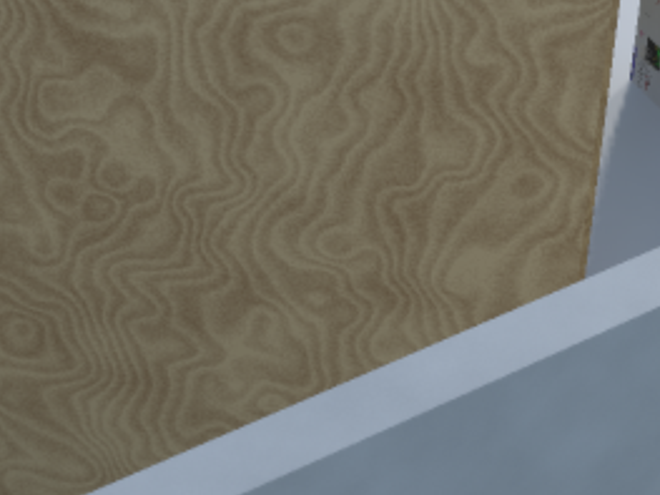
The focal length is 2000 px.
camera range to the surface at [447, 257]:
35.5 inches
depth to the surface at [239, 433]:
20.8 inches
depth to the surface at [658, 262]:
22.9 inches
